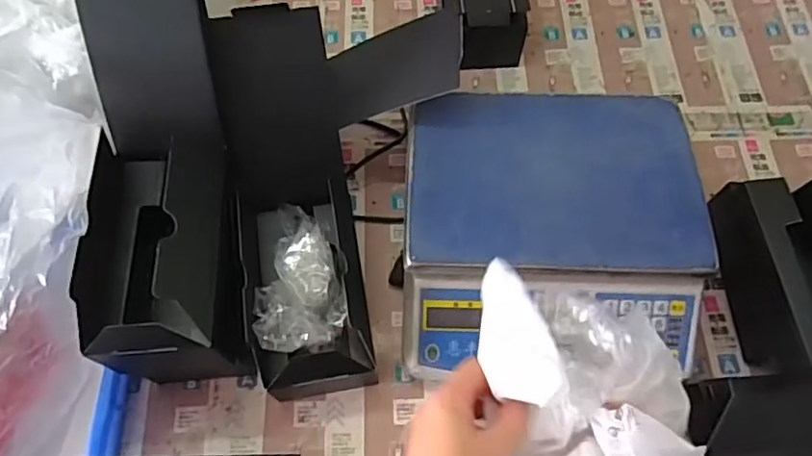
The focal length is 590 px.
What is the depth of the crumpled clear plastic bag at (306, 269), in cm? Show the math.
Edge pixels: (289, 204), (289, 353)
Physical size ≈ 13.2 cm
Apparent size = 353 - 204 = 149 px
Distance = focal length × physical size / apparent size = 590 × 13.2 / 149 = 52.3 cm
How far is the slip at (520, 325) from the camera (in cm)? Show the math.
Edge pixels: (486, 268), (545, 405)
Physical size ≈ 8.8 cm
Apparent size = √((545 - 486)² + (405 - 268)²) = 149 px
Distance = focal length × physical size / apparent size = 590 × 8.8 / 149 = 34.8 cm
